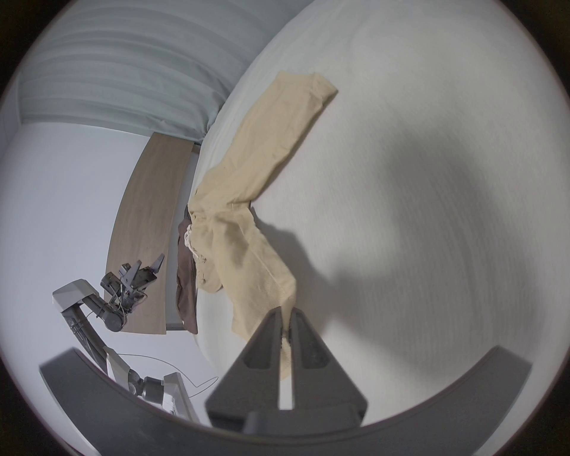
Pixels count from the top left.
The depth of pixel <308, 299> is 0.12m.
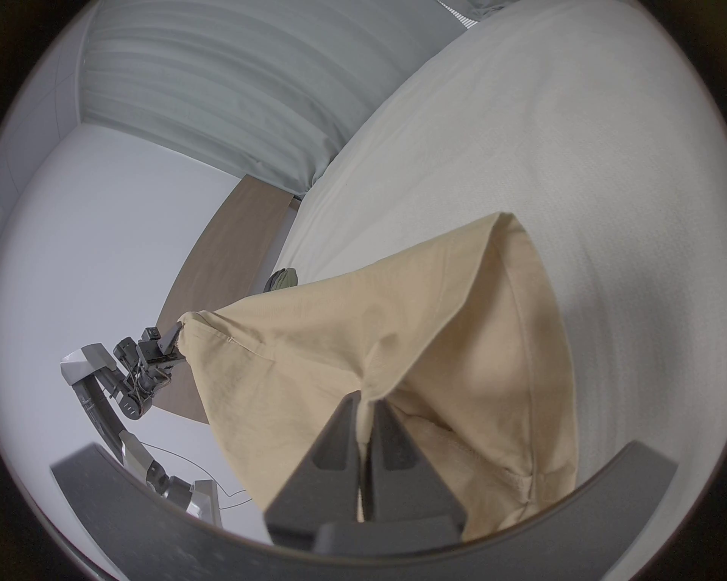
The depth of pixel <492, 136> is 0.13m.
